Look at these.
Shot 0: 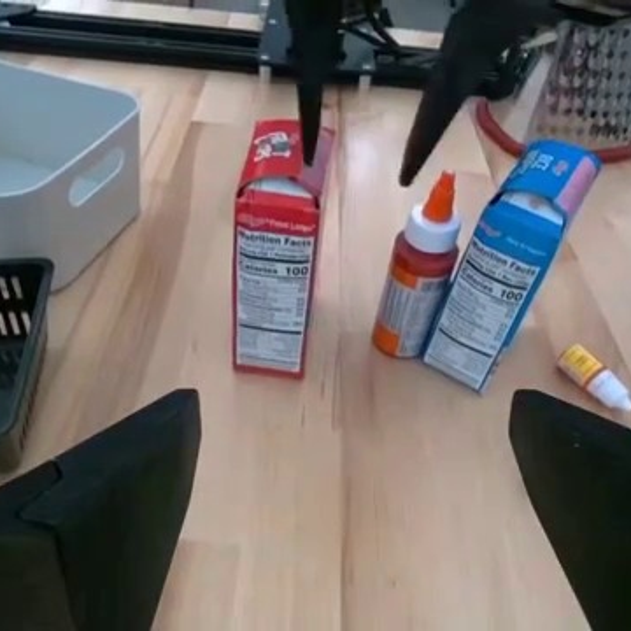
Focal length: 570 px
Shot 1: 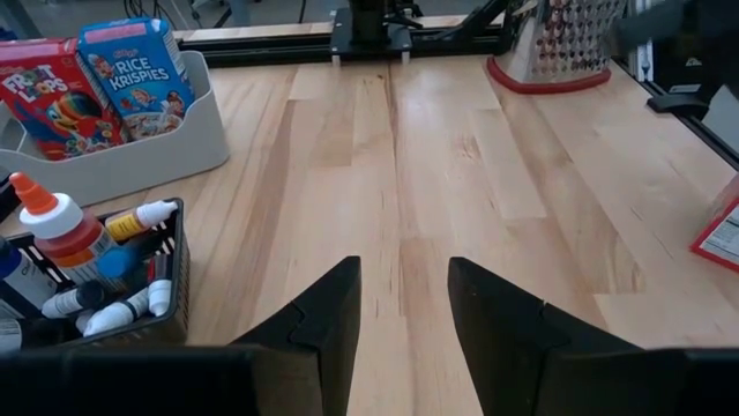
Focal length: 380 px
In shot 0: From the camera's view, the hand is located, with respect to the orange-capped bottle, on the left.
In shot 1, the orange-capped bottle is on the left.
